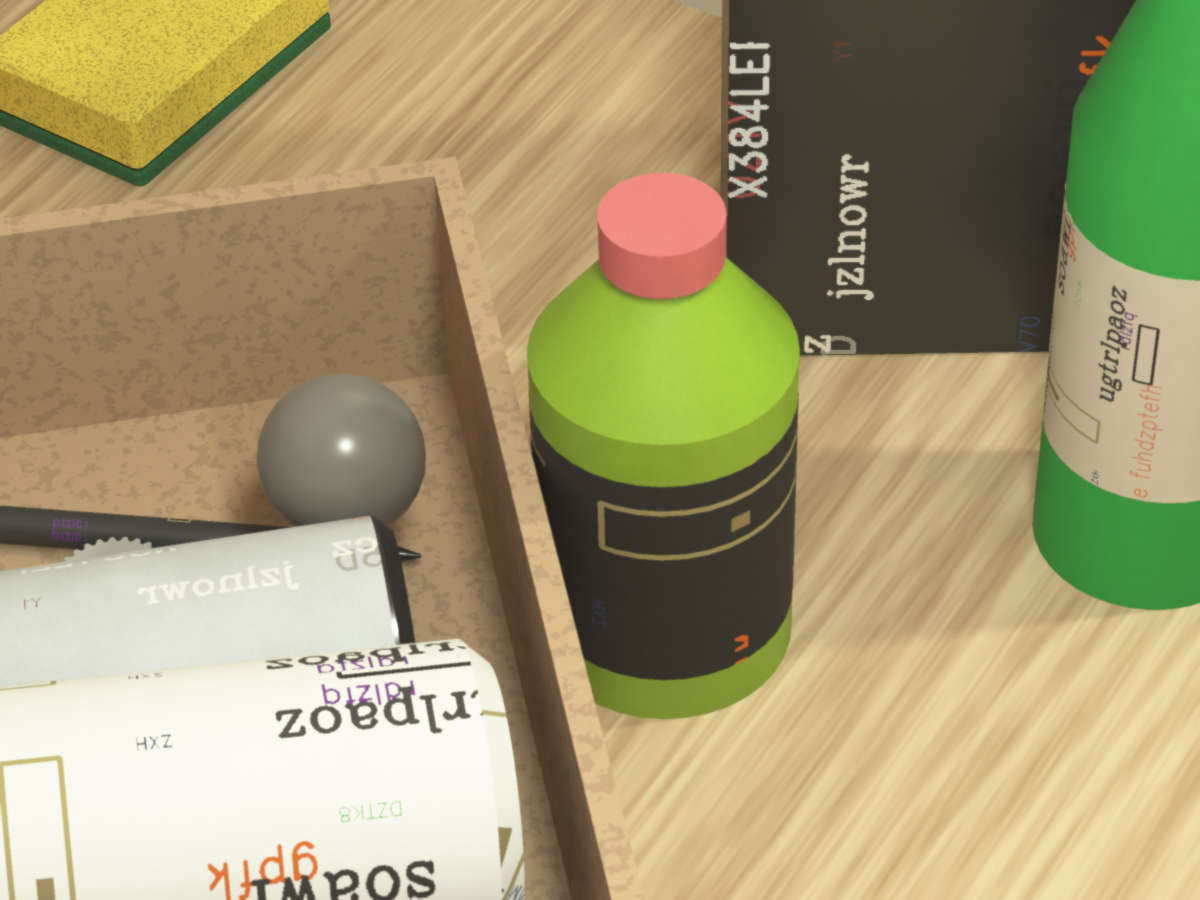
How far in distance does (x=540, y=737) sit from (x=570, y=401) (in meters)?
0.090

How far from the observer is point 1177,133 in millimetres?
772

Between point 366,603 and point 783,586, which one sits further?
point 783,586

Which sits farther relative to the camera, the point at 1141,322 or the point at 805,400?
the point at 805,400

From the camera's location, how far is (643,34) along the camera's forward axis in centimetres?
105.5

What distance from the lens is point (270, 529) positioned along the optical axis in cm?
88.3

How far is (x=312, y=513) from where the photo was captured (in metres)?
0.830

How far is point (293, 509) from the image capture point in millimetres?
832

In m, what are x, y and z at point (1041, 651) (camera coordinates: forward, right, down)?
(0.865, 0.114, 0.052)

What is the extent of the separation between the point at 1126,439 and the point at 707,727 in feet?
0.421

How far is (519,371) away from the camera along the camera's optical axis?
3.099 ft

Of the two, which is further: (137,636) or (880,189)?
(880,189)

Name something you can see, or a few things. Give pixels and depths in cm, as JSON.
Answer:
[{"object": "ball", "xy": [340, 452], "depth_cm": 82.4}]

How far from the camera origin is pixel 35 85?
3.292ft

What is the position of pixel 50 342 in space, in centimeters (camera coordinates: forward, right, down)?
(90.5, -14.9, -2.9)

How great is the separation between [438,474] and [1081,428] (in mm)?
180

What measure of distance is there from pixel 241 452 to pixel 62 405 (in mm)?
51

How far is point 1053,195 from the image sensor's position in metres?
0.905
